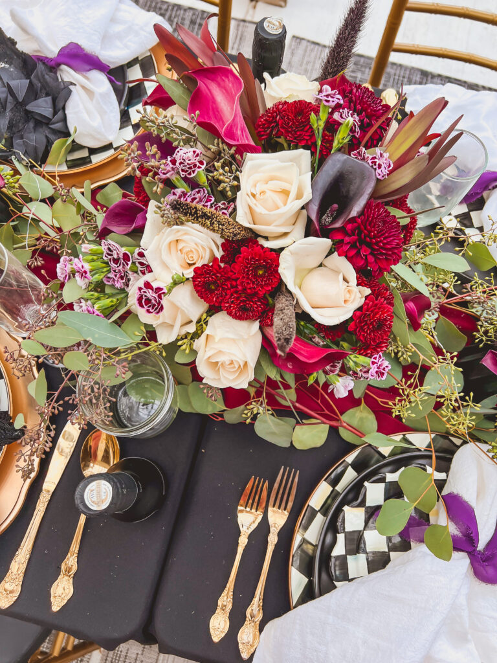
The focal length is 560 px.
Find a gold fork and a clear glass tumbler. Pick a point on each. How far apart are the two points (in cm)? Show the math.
Gold fork: at (275, 527), depth ≈ 53.6 cm
Clear glass tumbler: at (132, 399), depth ≈ 56.8 cm
Offset in the image plane ≈ 18.5 cm
Depth offset = 56.8 - 53.6 = 3.2 cm
Straight-line distance = sqrt(offset in the image plane^2 + depth offset^2) = sqrt(18.5^2 + 3.2^2) = 18.8 cm
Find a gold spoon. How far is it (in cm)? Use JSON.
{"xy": [90, 465], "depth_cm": 56.3}
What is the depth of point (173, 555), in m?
0.540
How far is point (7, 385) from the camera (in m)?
0.578
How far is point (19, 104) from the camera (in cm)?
61.8
